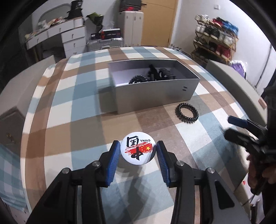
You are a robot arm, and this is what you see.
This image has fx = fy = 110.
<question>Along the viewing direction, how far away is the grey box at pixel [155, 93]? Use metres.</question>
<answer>Around 0.184 m.</answer>
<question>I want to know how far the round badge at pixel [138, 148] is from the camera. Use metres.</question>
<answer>Around 0.120 m.</answer>
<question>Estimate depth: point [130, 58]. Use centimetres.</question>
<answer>Point [130, 58] sits about 36.7 cm away.</answer>
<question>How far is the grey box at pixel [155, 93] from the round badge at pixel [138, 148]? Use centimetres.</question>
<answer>Somewhere around 10.7 cm.</answer>
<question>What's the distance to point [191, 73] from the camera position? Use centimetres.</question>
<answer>The camera is 21.2 cm from point [191, 73].</answer>
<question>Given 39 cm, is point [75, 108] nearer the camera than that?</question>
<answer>yes</answer>
